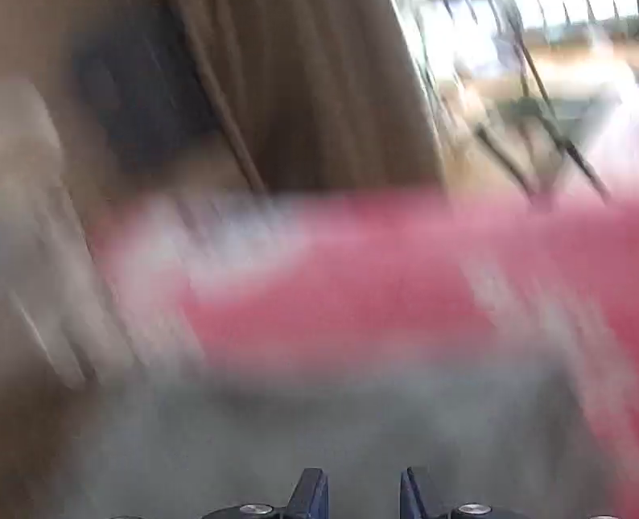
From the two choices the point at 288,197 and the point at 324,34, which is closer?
the point at 324,34

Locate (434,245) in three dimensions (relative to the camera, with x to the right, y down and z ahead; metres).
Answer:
(0.073, -0.009, 0.382)

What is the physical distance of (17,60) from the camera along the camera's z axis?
1.222 meters

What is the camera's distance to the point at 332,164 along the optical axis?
1.464m

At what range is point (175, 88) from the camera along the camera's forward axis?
4.398ft

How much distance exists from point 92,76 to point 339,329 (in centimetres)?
121.6

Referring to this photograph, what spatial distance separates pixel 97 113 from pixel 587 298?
134.6cm

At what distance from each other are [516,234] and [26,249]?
0.281m

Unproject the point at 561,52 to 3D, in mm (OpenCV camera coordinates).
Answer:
(1057, -960, 2449)

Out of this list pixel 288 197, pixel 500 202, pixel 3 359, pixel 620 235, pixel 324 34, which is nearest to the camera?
pixel 3 359

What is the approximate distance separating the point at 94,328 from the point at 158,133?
111.8cm

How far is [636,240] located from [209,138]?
122.0 cm

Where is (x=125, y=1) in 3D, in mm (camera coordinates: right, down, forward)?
(-534, -721, 1495)

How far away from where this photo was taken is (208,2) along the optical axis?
1312 mm

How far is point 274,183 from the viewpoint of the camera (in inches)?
62.44

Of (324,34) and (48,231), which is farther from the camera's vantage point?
(324,34)

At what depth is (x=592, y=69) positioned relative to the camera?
82.42 inches

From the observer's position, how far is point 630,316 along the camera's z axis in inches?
10.51

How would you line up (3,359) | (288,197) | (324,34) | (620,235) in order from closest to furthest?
(3,359) → (620,235) → (324,34) → (288,197)

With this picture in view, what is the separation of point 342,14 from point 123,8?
64.3 centimetres

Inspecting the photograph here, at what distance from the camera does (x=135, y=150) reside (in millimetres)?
1394

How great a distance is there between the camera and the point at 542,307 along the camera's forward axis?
296mm
